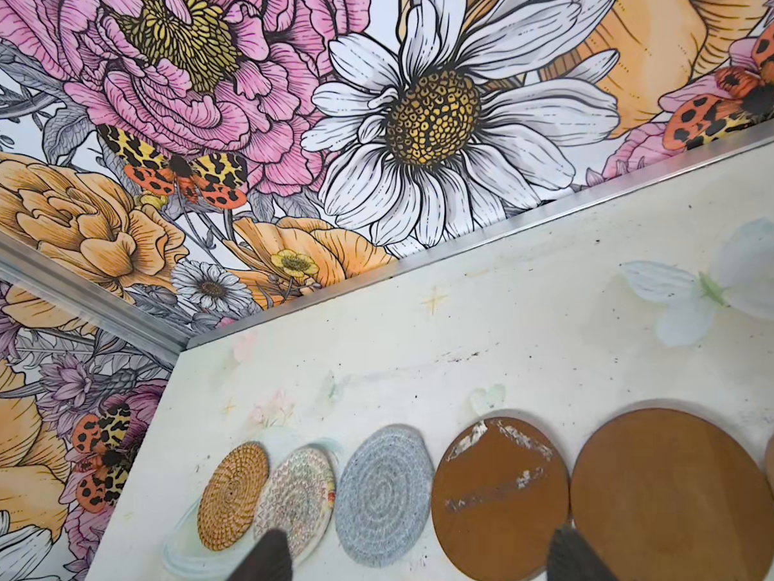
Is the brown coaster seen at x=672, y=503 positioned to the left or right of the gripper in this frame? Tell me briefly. Right, no doubt.
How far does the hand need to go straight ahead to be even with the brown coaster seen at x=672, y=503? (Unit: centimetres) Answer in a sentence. It's 11.9 cm.
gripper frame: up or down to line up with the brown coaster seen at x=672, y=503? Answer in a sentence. Go down.
